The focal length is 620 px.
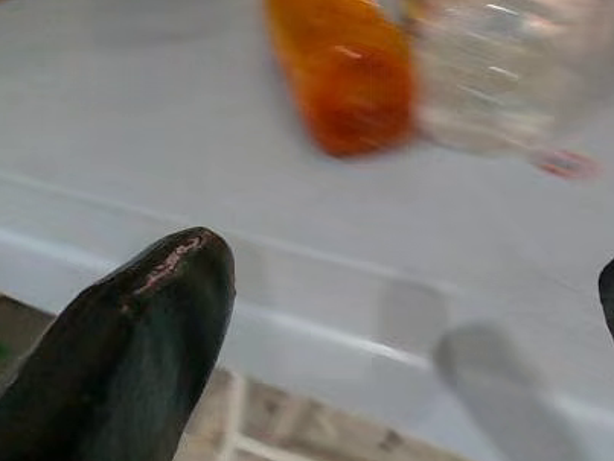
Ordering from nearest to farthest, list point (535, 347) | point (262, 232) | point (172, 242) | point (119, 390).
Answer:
point (119, 390) → point (172, 242) → point (535, 347) → point (262, 232)

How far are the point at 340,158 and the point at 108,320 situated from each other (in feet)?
0.71

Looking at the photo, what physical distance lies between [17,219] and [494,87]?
8.46 inches

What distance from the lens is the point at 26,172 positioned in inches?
12.36

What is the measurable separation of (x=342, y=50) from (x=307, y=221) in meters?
0.07

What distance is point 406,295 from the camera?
0.20m

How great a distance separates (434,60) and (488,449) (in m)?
0.17

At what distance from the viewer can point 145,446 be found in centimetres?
7.6

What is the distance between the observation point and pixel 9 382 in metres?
0.07

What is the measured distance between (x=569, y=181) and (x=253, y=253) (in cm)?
13.0

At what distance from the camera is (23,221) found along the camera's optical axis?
27.7cm

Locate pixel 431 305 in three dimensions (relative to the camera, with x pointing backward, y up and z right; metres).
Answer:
(-0.199, -0.024, 0.041)

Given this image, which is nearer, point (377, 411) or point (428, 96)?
point (377, 411)

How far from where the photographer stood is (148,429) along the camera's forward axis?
76mm

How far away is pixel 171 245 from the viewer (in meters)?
0.10

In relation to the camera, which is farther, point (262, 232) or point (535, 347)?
point (262, 232)

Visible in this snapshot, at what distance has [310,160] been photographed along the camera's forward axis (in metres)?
0.29

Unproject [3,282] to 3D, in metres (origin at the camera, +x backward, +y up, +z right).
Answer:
(-0.288, -0.023, -0.135)

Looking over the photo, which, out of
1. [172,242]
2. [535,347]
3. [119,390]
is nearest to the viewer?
[119,390]

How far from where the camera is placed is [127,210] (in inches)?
10.71

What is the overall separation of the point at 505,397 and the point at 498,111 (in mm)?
143

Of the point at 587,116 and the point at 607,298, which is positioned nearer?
the point at 607,298

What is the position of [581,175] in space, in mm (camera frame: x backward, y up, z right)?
(-247, 23, 113)
